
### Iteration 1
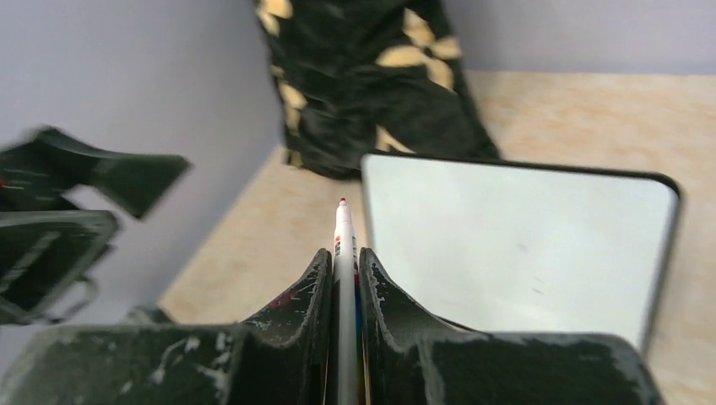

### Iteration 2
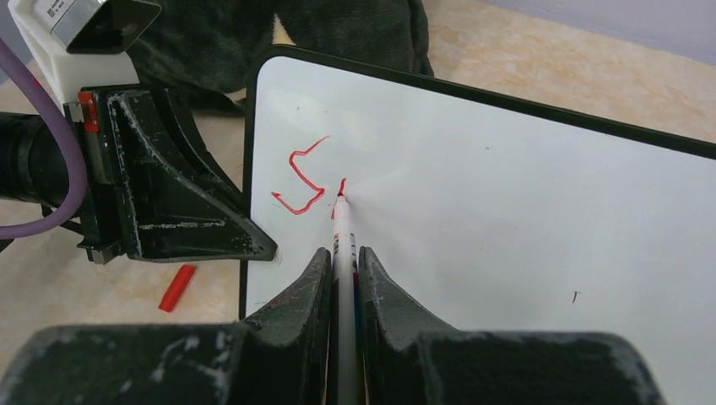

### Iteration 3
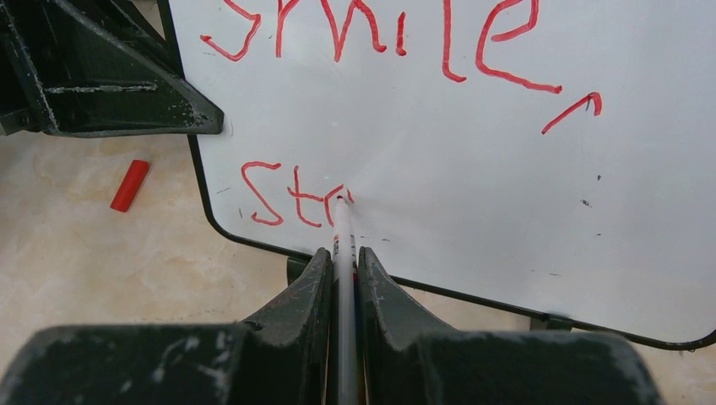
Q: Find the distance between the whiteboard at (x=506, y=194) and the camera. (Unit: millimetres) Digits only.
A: 175
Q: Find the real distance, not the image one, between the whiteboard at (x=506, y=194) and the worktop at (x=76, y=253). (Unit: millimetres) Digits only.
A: 303
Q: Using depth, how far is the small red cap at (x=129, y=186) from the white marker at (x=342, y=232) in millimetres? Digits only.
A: 205
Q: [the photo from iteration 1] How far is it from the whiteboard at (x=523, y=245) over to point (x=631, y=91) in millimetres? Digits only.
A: 385
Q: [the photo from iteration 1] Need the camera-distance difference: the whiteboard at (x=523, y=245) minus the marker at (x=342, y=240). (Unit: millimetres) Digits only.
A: 194
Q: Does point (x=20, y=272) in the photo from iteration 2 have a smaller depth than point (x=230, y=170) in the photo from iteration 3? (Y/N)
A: N.
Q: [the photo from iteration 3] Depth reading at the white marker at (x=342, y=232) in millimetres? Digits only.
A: 162
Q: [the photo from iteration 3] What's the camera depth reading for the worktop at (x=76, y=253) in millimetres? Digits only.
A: 272
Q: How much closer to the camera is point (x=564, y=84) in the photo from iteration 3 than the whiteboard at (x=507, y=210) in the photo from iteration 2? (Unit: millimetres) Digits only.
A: 37
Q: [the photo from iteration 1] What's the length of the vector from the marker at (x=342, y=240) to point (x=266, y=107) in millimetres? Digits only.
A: 767
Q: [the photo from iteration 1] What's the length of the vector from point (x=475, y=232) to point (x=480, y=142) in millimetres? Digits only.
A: 249
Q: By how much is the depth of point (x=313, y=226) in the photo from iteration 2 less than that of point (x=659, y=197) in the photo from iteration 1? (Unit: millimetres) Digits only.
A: 48
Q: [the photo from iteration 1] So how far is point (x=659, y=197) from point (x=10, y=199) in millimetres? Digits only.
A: 458
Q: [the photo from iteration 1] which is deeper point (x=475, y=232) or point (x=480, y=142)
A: point (x=480, y=142)
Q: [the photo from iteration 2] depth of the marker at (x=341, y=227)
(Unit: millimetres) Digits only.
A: 162
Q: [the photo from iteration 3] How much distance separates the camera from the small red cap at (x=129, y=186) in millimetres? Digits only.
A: 277
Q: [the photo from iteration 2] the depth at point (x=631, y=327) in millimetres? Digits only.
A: 184
